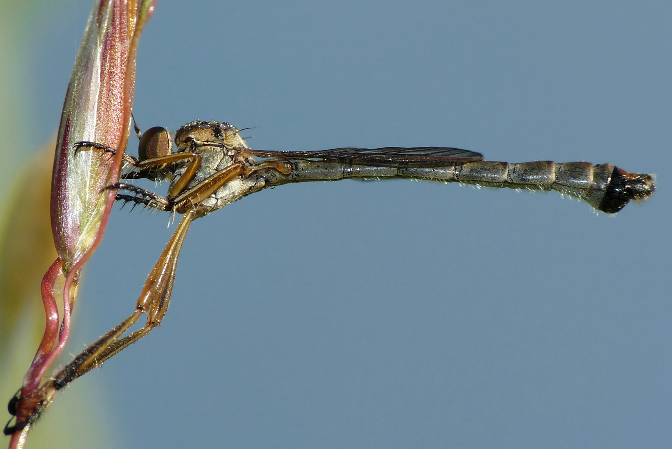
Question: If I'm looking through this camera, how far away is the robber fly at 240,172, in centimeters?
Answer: Estimated at 1.9 cm.

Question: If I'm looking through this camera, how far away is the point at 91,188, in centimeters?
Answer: Estimated at 1.3 cm.

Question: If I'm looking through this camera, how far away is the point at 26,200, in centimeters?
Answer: Estimated at 1.7 cm.

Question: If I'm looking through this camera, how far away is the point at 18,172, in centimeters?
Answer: Estimated at 1.7 cm.

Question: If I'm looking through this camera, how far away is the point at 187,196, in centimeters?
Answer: Estimated at 1.8 cm.

